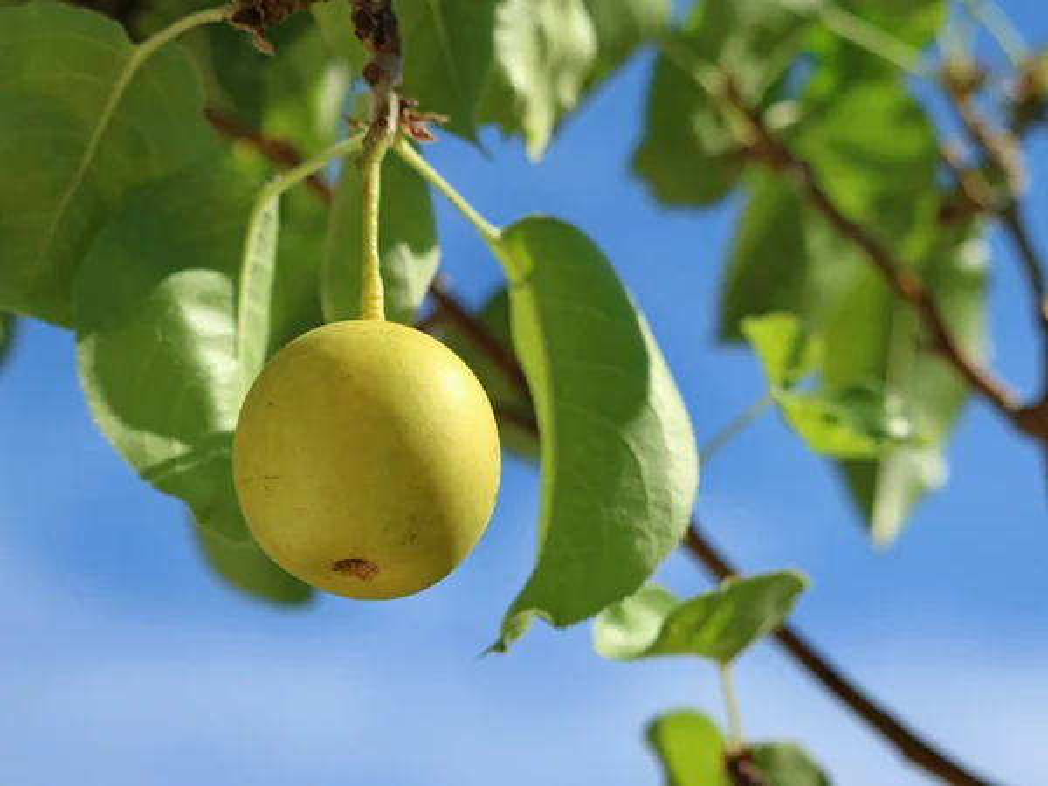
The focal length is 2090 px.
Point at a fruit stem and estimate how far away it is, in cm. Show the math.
Position in the image: (372, 215)
Edge pixels: (369, 318), (390, 107)
Size in pixels = sqrt((390 - 369)^2 + (318 - 107)^2) = 212 px
Real size ≈ 3.6 cm
Depth = focal length * real size / size in pixels = 2090 * 3.6 / 212 = 35.5 cm
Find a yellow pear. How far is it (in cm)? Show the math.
Position in the image: (365, 460)
Edge pixels: (344, 324), (386, 596)
Size in pixels = sqrt((386 - 344)^2 + (596 - 324)^2) = 275 px
Real size ≈ 4.3 cm
Depth = focal length * real size / size in pixels = 2090 * 4.3 / 275 = 32.7 cm
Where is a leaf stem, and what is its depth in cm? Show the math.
Position in the image: (449, 193)
Edge pixels: (397, 142), (500, 243)
Size in pixels = sqrt((500 - 397)^2 + (243 - 142)^2) = 144 px
Real size ≈ 2.7 cm
Depth = focal length * real size / size in pixels = 2090 * 2.7 / 144 = 39.2 cm
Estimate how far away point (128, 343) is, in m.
0.378
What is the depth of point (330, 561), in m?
0.323
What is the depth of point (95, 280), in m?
0.380
